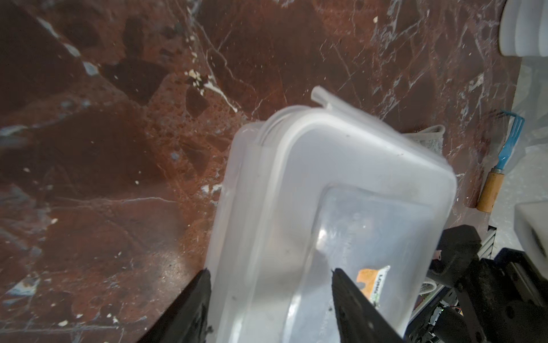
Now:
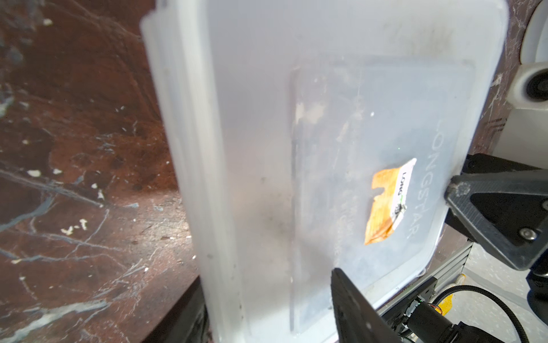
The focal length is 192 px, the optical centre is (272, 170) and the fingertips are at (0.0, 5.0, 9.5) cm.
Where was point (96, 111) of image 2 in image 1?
[100, 263]
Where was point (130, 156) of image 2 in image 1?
[132, 284]
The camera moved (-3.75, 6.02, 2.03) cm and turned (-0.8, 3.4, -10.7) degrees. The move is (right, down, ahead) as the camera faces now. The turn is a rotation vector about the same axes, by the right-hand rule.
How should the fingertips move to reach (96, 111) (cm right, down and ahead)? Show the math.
Match in image 1: (100, 263)
Lens distortion: small, but non-square pixels can throw off triangulation
Depth by eye: about 9.7 cm
Right of the camera: about -8.9 cm
Down from the camera: about -2.8 cm
From the fingertips = (right, down, depth) - fingertips = (-8.9, -2.8, 9.7) - (0.0, 5.0, 9.5) = (-8.9, -7.8, 0.2) cm
If I closed now, would that point be between the fingertips? no
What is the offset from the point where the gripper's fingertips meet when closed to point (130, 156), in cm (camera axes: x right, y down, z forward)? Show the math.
Match in image 1: (132, 284)
Lens distortion: small, but non-square pixels can throw off triangulation
Depth by eye: about 10.9 cm
Right of the camera = (x - centre x) * depth / focal length = (130 - 272) * 10.9 / 192 = -8.1 cm
Down from the camera = (y - centre y) * depth / focal length = (156 - 170) * 10.9 / 192 = -0.8 cm
From the fingertips = (right, down, depth) - fingertips = (-8.1, -0.8, 10.9) - (0.0, 5.0, 9.5) = (-8.1, -5.8, 1.4) cm
If I closed now, would that point be between the fingertips? no
